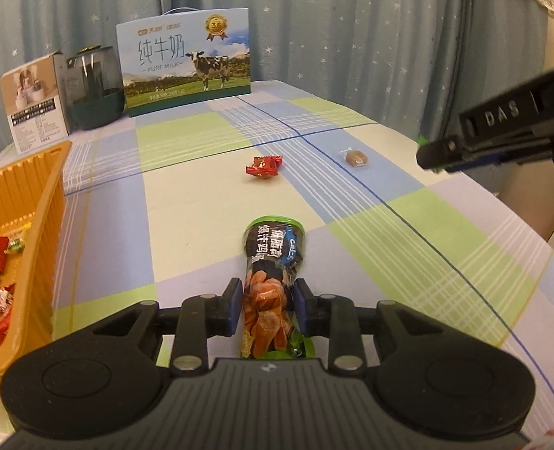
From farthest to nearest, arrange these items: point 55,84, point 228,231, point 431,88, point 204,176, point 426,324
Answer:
point 431,88
point 55,84
point 204,176
point 228,231
point 426,324

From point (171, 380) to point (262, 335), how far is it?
0.066 meters

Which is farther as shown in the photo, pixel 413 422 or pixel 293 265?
pixel 293 265

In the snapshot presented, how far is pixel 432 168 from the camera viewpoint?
17.5 cm

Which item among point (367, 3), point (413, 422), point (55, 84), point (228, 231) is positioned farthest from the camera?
point (367, 3)

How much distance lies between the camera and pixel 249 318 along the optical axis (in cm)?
12.8

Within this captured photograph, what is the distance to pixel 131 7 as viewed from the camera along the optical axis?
1.404 ft

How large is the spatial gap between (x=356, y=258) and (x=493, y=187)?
1306mm

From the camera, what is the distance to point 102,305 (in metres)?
0.163

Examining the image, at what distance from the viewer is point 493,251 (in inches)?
8.13

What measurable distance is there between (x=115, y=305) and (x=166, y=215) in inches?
4.03

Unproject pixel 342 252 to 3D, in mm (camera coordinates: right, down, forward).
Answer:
(51, 22, 212)

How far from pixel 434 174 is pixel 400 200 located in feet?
0.323

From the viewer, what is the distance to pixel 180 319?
8.1cm

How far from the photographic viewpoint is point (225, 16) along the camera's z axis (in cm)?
43.8

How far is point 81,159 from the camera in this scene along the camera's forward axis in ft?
1.105

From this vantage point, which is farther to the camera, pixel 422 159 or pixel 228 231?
pixel 228 231

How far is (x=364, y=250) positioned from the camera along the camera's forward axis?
0.699ft

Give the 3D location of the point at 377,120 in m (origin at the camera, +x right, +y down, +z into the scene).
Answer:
(0.443, -0.453, 1.082)

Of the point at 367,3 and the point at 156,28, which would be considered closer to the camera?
the point at 156,28

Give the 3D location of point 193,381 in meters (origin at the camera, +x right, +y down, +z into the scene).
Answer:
(-0.019, 0.036, 0.054)

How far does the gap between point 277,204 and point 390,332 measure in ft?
0.637

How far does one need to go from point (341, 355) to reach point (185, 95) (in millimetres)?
577
